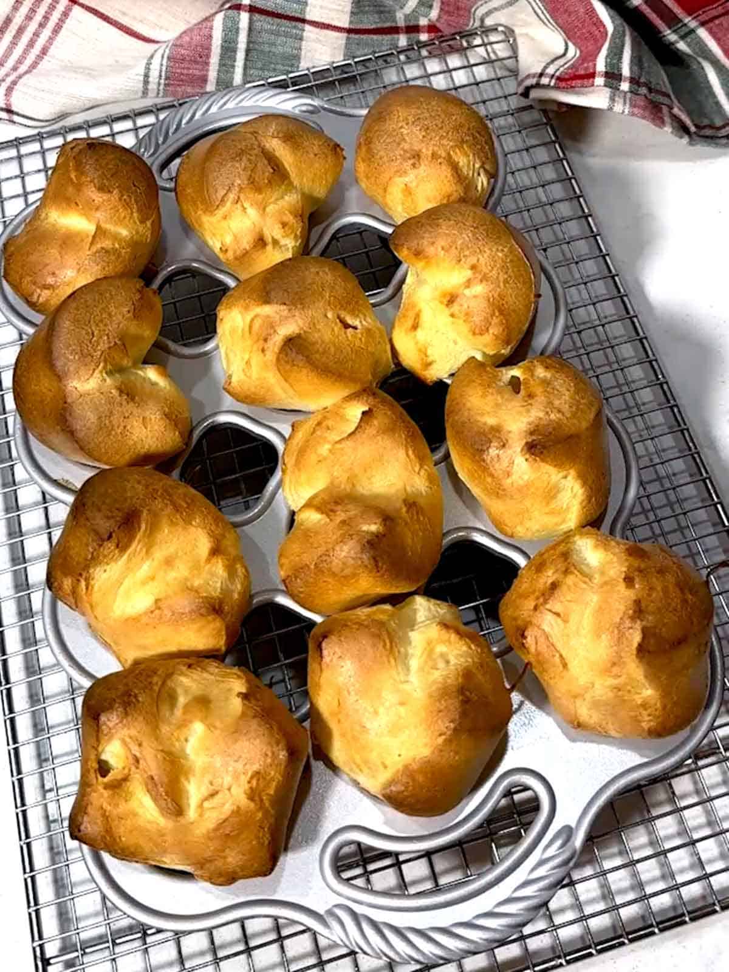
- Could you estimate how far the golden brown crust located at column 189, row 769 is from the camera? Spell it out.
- Sixty-two centimetres.
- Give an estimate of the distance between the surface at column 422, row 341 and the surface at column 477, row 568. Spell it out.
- Ten centimetres.
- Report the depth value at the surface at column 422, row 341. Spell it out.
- Seventy centimetres.
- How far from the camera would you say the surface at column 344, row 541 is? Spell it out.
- Sixty-four centimetres.
